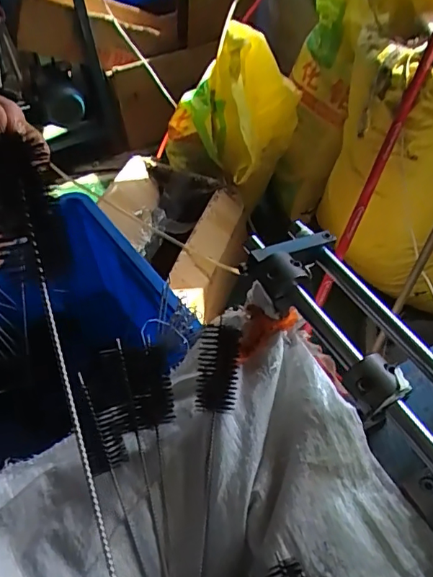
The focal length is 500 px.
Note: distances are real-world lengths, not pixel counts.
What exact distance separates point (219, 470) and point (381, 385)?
0.152 meters

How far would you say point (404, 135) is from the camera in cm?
103.8

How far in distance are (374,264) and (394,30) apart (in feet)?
1.777

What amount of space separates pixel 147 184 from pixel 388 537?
1.172 m

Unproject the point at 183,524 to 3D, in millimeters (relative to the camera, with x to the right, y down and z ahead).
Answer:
(-28, 198, 422)

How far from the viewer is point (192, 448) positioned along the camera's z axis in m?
0.438

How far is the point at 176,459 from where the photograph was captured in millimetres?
441

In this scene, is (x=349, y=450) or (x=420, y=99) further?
(x=420, y=99)

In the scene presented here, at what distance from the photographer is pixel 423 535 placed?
0.400 m

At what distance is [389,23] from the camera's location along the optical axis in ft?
3.729

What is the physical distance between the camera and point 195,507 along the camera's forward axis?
1.380 ft

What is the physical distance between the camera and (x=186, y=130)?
147.2 cm

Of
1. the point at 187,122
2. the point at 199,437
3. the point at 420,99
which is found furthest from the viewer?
the point at 187,122

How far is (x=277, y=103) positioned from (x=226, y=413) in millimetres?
1260

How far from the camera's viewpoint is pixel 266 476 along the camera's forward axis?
1.370 ft

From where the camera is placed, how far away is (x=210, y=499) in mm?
417

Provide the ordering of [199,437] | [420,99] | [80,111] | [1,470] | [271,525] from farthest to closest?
[80,111], [420,99], [1,470], [199,437], [271,525]

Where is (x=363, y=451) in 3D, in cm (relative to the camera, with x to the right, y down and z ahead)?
(12.4, 13.7, 42.5)

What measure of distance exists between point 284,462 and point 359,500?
2.66 inches

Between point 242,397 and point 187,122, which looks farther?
point 187,122

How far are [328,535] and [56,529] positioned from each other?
0.720 ft

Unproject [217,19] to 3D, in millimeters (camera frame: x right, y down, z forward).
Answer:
(5, -1049, 1964)
